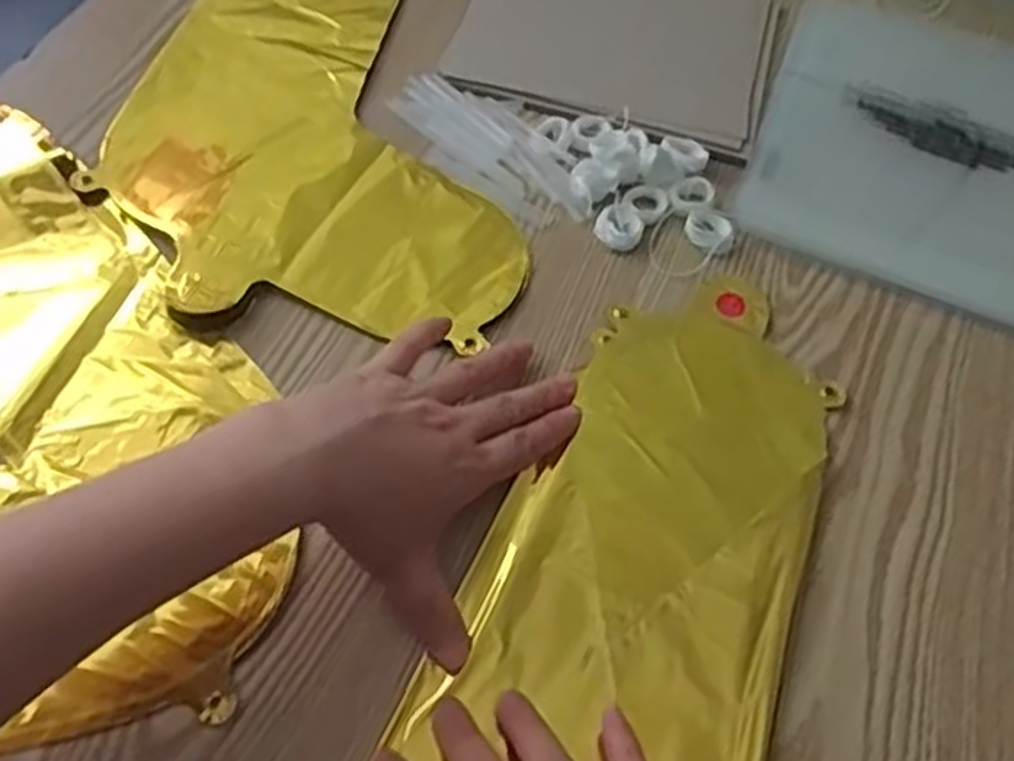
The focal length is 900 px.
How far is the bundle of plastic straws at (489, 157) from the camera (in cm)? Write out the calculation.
Opposite edges: (409, 78), (588, 218)
True span ≈ 13.4 cm
Span in pixels = √((588 − 409)² + (218 − 78)²) = 227 px
Distance from the camera = focal length × true span / span in pixels = 900 × 13.4 / 227 = 53.1 cm
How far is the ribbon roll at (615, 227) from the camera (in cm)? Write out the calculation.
Opposite edges: (592, 227), (645, 227)
True span ≈ 2.9 cm
Span in pixels = 645 − 592 = 53 px
Distance from the camera = focal length × true span / span in pixels = 900 × 2.9 / 53 = 49.2 cm
